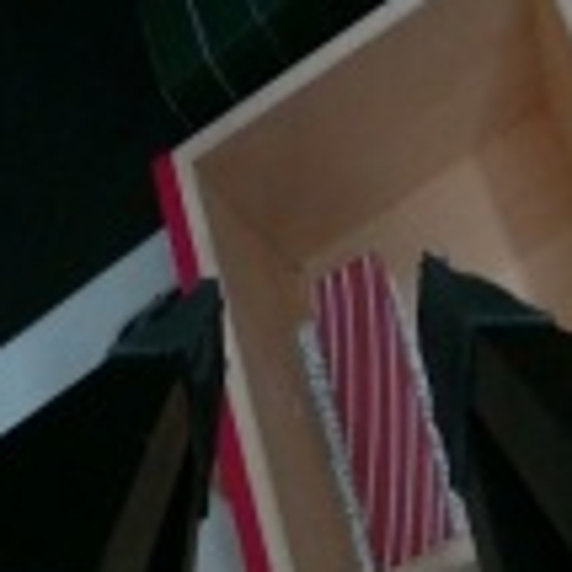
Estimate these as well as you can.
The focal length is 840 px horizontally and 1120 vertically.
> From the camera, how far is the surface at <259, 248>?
29.3 cm
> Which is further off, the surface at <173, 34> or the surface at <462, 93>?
the surface at <173, 34>
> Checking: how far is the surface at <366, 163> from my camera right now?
29.3 cm
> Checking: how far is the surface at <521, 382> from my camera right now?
10.1 cm
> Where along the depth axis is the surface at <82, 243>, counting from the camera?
37.6 cm
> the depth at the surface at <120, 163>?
38.0 cm
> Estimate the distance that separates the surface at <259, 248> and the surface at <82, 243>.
11.7 cm
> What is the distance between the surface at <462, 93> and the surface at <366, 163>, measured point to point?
3.7 cm
